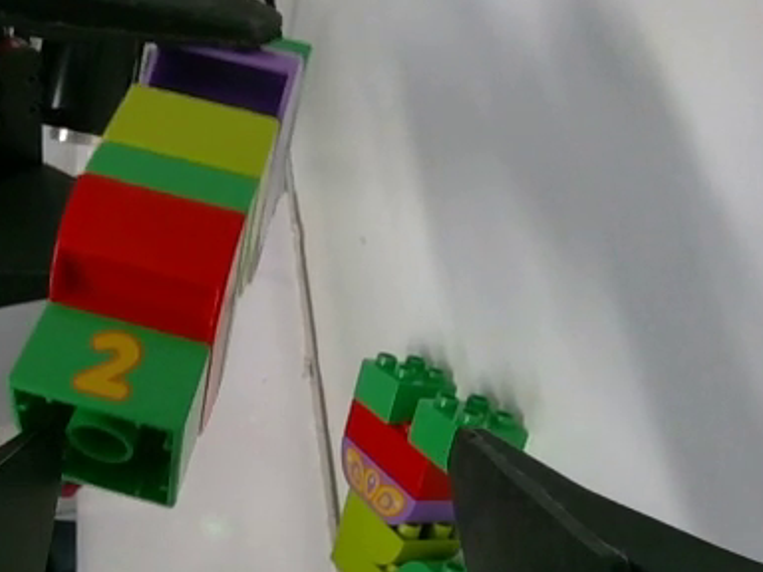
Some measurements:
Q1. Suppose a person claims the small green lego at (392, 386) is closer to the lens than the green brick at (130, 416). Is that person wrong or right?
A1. wrong

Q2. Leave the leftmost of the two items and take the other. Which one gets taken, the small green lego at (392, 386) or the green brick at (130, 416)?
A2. the small green lego

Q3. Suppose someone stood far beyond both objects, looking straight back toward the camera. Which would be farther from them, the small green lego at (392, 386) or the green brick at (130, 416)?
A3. the green brick

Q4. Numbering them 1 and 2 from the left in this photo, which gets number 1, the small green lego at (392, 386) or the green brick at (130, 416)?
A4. the green brick

